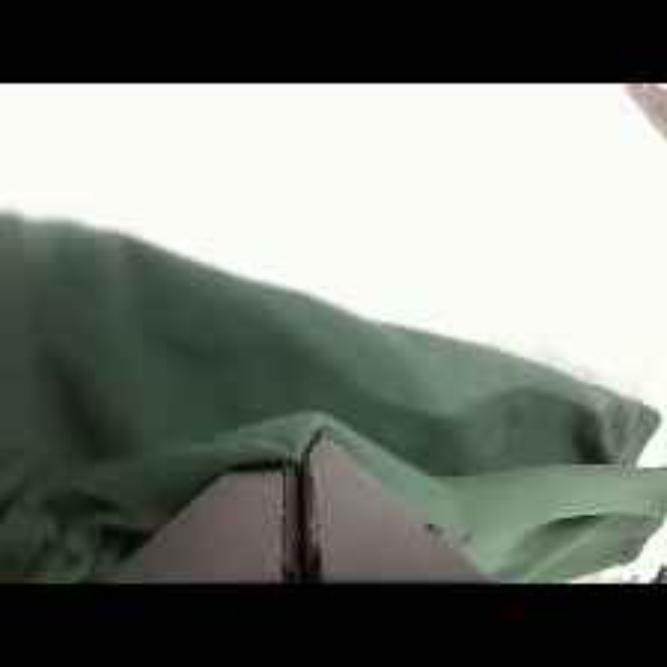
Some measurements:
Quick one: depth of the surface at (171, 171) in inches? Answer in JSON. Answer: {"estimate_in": 7.9}
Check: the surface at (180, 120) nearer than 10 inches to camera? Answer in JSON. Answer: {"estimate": true}
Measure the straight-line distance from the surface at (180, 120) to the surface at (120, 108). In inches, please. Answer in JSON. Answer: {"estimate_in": 0.7}
